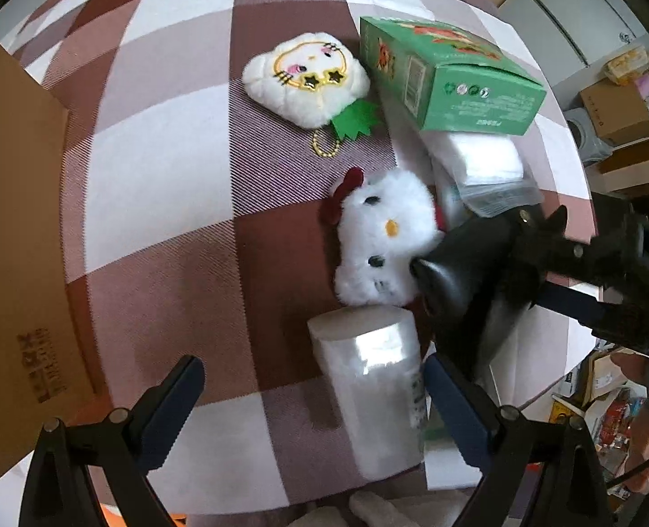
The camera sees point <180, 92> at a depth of 5 in.
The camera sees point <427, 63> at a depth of 4 in.
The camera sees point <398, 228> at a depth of 5 in.
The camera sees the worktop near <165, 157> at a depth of 5 in.
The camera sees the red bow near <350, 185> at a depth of 5 in.
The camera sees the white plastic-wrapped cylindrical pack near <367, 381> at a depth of 4 in.
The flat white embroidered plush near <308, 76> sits 5 in from the camera.
